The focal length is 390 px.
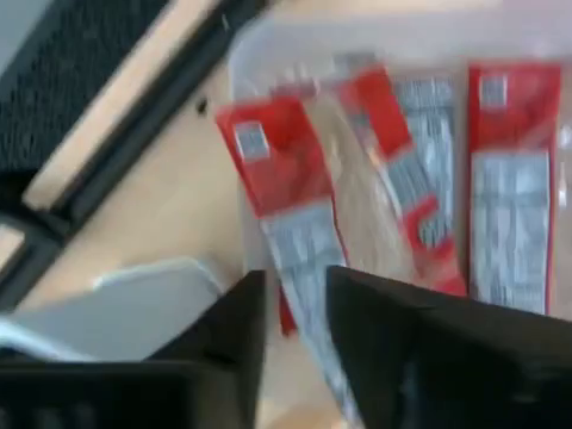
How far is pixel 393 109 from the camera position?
22.3 centimetres

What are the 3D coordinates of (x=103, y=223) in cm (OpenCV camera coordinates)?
(-12.4, 0.6, 25.2)

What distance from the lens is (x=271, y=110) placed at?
21.0 cm

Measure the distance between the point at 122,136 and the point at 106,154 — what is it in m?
0.016

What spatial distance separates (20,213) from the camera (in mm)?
234

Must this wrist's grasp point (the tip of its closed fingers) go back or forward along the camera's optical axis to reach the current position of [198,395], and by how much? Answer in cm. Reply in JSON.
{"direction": "back", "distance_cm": 6.6}

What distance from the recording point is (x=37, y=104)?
24.9cm

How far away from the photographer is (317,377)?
0.823 ft

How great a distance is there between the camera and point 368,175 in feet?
0.728

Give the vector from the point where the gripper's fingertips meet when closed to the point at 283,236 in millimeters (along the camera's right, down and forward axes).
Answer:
(-4, -8, 102)

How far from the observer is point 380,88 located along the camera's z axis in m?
0.223

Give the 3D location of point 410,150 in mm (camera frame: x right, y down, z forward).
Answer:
(70, -36, 224)

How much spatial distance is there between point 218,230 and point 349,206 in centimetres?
8.4

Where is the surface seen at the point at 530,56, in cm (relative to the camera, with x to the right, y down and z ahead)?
(13.6, -8.8, 22.5)

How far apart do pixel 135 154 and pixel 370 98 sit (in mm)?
146

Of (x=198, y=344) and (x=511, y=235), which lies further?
(x=511, y=235)

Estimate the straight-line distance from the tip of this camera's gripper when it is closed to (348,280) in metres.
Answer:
0.024

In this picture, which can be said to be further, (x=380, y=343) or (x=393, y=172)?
(x=393, y=172)

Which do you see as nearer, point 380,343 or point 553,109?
point 380,343

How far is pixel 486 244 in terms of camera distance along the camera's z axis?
9.06 inches

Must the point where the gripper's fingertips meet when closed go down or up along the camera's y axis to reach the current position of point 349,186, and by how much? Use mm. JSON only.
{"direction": "up", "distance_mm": 36}

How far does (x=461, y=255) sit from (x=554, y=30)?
0.135 meters

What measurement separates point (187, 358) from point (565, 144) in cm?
24.4

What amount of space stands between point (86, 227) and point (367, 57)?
0.209m

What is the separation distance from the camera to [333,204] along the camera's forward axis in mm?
221
